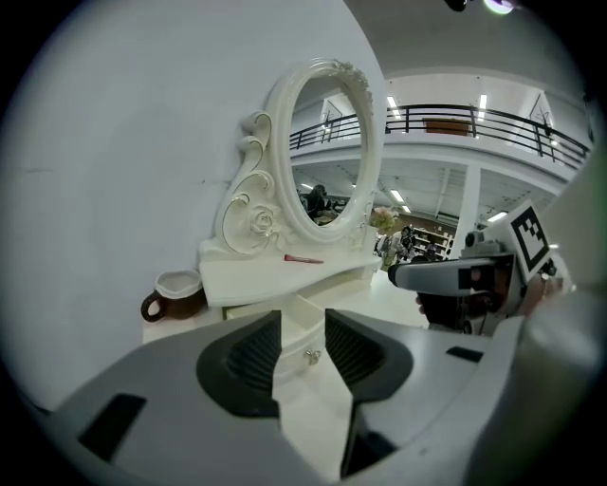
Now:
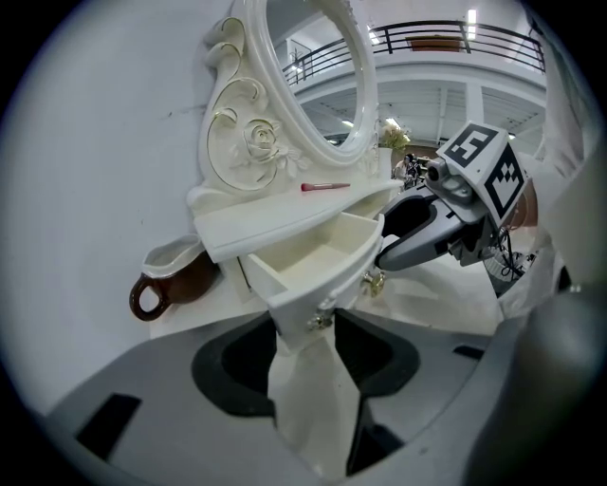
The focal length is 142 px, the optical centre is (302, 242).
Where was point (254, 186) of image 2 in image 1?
[249, 251]
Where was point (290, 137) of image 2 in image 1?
[285, 218]
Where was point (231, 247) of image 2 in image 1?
[221, 300]
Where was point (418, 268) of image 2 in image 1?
hidden
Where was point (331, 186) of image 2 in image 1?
[308, 261]
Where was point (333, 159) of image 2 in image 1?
[317, 238]
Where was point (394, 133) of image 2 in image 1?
[383, 215]
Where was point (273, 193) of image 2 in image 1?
[261, 257]
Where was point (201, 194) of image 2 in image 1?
[210, 249]
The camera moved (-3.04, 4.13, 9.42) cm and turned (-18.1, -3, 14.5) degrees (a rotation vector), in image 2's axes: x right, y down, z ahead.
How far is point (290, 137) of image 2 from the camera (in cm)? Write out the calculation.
Same point in image 1: (285, 218)
Lens distortion: too large to triangulate
Depth ≈ 23.7 cm
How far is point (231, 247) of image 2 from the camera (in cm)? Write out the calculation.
Same point in image 1: (221, 300)
Lens distortion: too large to triangulate
Depth ≈ 10.5 cm
